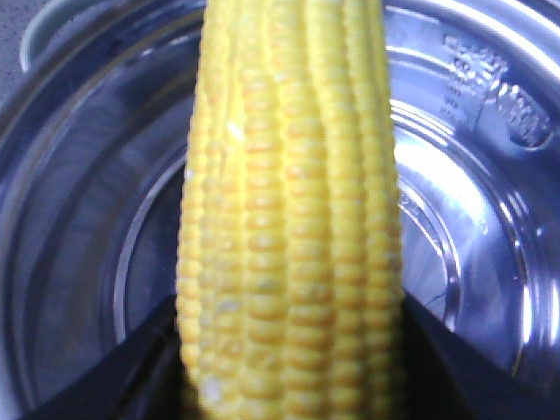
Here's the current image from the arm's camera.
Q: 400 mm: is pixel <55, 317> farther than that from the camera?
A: no
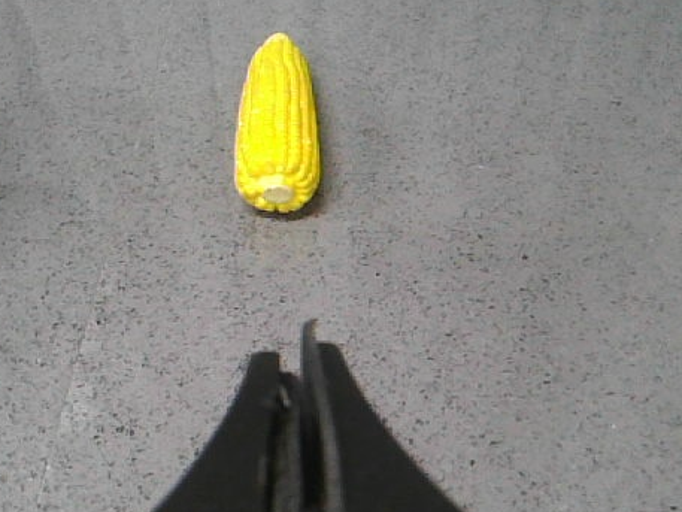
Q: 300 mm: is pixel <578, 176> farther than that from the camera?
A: yes
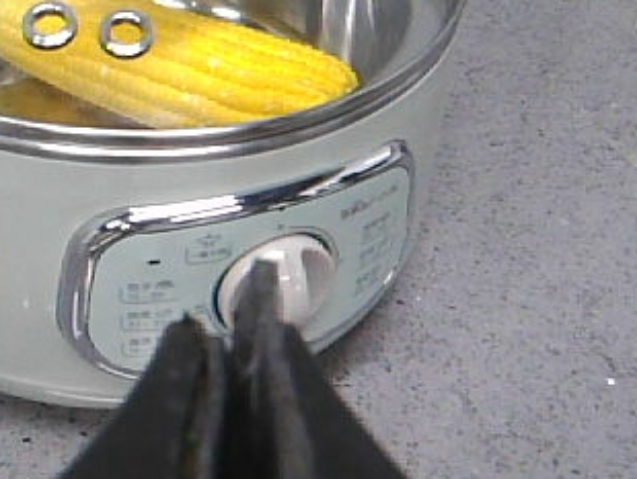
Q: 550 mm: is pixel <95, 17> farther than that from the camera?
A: no
